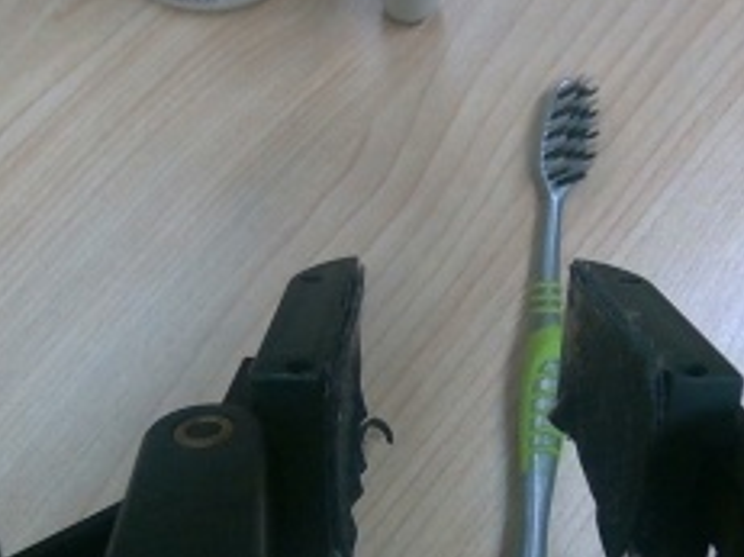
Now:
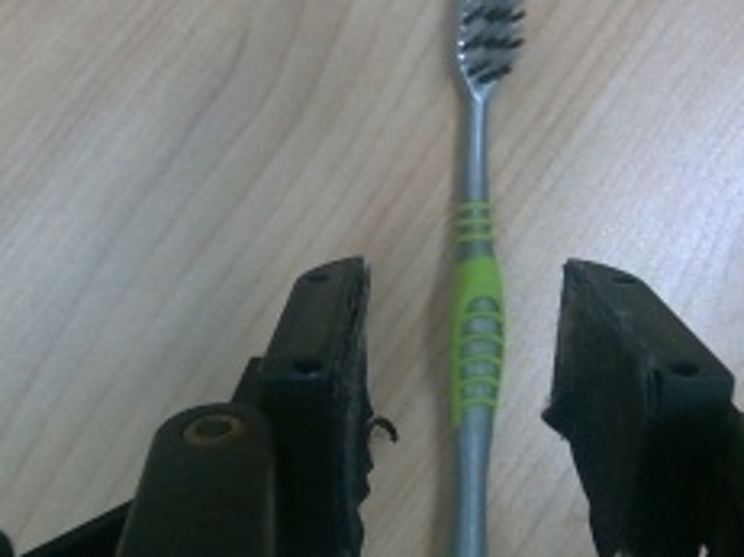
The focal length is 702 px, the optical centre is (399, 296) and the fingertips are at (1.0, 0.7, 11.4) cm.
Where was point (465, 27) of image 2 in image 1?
[547, 141]
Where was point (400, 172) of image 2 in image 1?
[485, 254]
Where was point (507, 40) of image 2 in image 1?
[583, 152]
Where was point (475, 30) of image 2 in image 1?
[556, 144]
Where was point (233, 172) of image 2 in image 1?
[346, 244]
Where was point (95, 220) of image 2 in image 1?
[227, 276]
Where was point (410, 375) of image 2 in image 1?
[483, 426]
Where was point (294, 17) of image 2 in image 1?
[407, 125]
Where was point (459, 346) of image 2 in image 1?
[530, 402]
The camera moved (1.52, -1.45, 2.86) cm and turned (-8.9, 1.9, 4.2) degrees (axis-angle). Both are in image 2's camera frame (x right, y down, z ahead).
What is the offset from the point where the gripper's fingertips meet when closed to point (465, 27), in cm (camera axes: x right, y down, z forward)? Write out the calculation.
In image 1: (547, 141)
Lens distortion: small
With the camera's turn undone = (547, 141) rotated by (8.9, -1.9, -4.2) degrees = (513, 13)
Disparity in x = 513 − 465 = 48 px
Pixels from centre = 513 − 399 = 114 px
Depth = (focal length × move right − pixels from centre × move ahead) / disparity = (702 × 1.52 − 114 × 2.86) / 48 = (1067.04 − 326.04) / 48 = 741 / 48 = 15.4 cm
Right of the camera = (x − centre x) × depth / focal length = (465 − 399) × 15.4 / 702 = 1.4 cm
Down from the camera = (y − centre y) × depth / focal length = (27 − 296) × 15.4 / 702 = -5.9 cm
Offset = (right, down, depth) − fingertips = (1.4, -5.9, 15.4) − (1.0, 0.7, 11.4) = (0.4, -6.6, 4.0) cm
Between the fingers? no
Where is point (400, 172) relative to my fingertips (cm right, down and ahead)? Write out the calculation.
In image 1: (485, 254)
Lens distortion: small
With the camera's turn undone = (485, 254) rotated by (8.9, -1.9, -4.2) degrees = (456, 138)
Disparity in x = 456 − 400 = 56 px
Pixels from centre = 456 − 399 = 57 px
Depth = (focal length × move right − pixels from centre × move ahead) / disparity = (702 × 1.52 − 57 × 2.86) / 56 = (1067.04 − 163.02) / 56 = 904.02 / 56 = 16.1 cm
Right of the camera = (x − centre x) × depth / focal length = (400 − 399) × 16.1 / 702 = 0.0 cm
Down from the camera = (y − centre y) × depth / focal length = (172 − 296) × 16.1 / 702 = -2.8 cm
Offset = (right, down, depth) − fingertips = (0.0, -2.8, 16.1) − (1.0, 0.7, 11.4) = (-1.0, -3.5, 4.7) cm
Between the fingers? no
